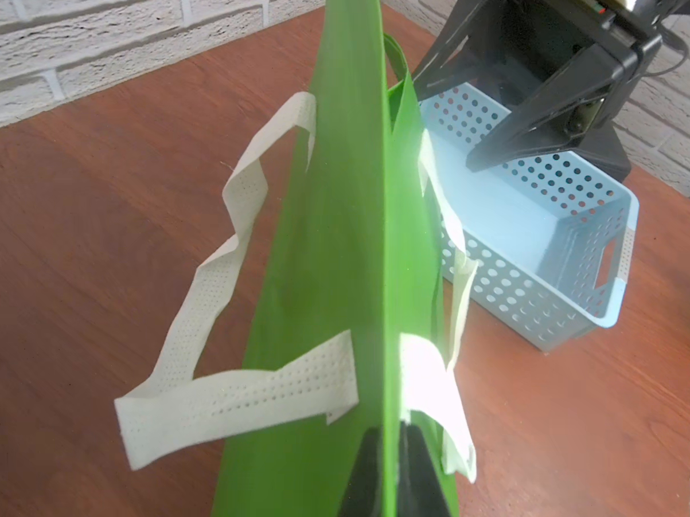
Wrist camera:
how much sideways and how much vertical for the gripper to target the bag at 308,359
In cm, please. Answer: left: 2.5 centimetres, up: 0.2 centimetres
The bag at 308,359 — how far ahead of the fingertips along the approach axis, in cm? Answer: 2.2 centimetres
